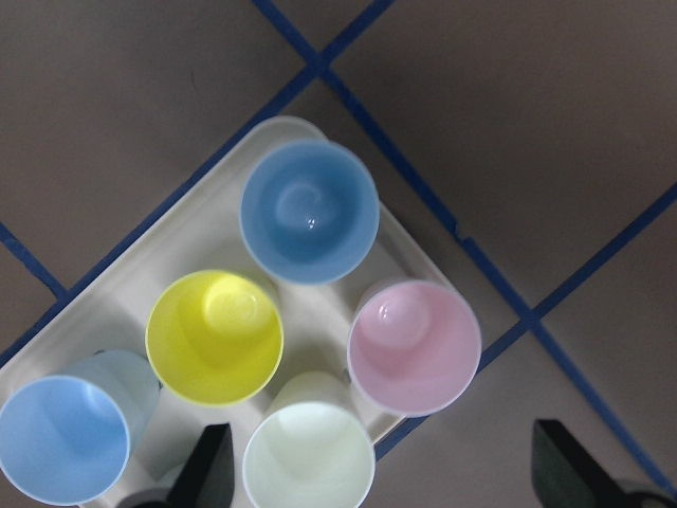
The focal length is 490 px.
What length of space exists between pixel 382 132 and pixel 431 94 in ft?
0.141

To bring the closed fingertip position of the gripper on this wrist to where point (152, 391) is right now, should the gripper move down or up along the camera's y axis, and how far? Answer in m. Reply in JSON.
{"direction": "down", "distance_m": 0.033}

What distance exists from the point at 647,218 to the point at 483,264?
0.412ft

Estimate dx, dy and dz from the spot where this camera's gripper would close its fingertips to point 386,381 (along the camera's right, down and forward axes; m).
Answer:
(0.016, 0.021, 0.146)

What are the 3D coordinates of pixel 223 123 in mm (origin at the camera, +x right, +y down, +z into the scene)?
(-82, -92, 340)

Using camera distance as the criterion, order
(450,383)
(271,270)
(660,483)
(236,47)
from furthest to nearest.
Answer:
(660,483) → (236,47) → (450,383) → (271,270)

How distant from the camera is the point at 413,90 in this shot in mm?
343

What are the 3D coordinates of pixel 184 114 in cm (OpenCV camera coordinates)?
(-10.8, -9.7, 33.9)

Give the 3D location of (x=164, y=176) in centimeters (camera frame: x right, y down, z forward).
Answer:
(-12.4, -5.6, 34.3)

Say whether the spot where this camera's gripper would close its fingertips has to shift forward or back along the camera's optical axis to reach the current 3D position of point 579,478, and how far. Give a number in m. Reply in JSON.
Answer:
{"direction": "back", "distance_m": 0.045}

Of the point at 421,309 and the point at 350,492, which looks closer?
the point at 350,492

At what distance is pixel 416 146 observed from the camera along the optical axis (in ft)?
1.142

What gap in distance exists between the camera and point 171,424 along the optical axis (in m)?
0.359

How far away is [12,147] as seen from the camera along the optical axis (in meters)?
0.337

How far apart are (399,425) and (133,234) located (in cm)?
23.9

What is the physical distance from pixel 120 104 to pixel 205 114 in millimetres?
58

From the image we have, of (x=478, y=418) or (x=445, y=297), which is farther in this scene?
(x=478, y=418)

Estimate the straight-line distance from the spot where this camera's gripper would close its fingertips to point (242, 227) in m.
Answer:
0.144

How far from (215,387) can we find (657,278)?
0.325 metres

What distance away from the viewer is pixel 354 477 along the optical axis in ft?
1.000

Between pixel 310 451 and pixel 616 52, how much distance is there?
1.163ft

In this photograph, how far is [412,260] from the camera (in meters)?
0.352

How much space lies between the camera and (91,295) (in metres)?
0.347

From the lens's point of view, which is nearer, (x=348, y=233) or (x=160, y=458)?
(x=348, y=233)

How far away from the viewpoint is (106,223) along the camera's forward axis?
0.345 metres

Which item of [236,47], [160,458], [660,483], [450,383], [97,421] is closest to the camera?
[450,383]

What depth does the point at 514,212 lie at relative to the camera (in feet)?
1.169
